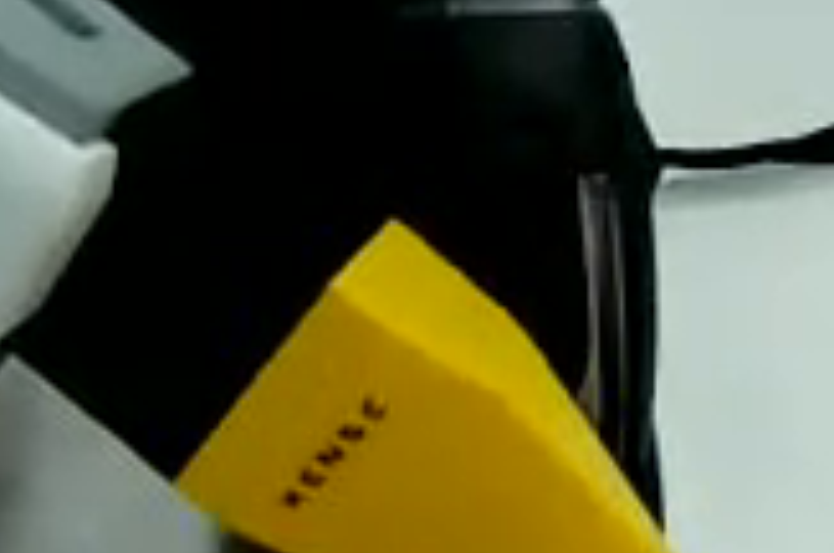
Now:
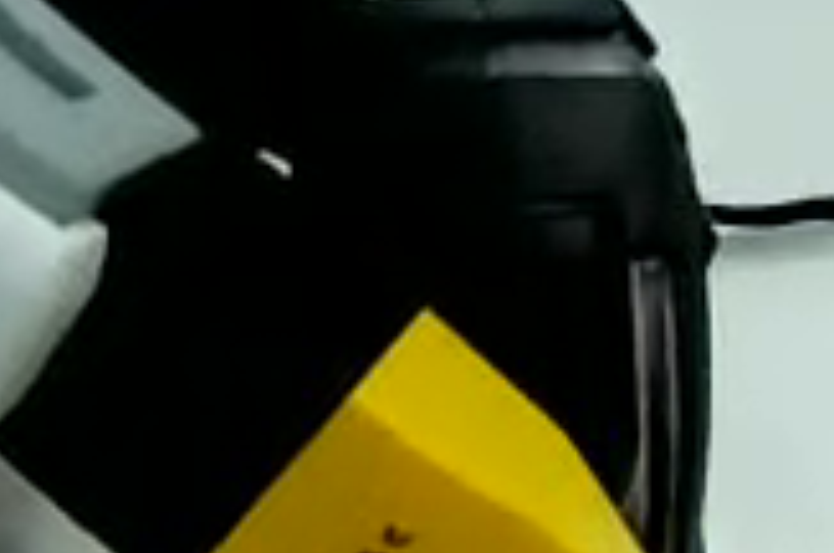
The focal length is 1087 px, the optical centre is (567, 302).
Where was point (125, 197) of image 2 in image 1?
[130, 121]
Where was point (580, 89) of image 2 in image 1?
[531, 24]
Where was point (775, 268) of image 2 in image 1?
[728, 210]
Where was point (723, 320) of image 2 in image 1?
[671, 241]
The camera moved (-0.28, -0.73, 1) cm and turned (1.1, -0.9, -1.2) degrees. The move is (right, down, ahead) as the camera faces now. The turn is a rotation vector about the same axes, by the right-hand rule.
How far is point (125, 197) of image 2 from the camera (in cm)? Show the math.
Match in image 1: (130, 121)
Lens distortion: too large to triangulate
Depth by eye ≈ 7.5 cm
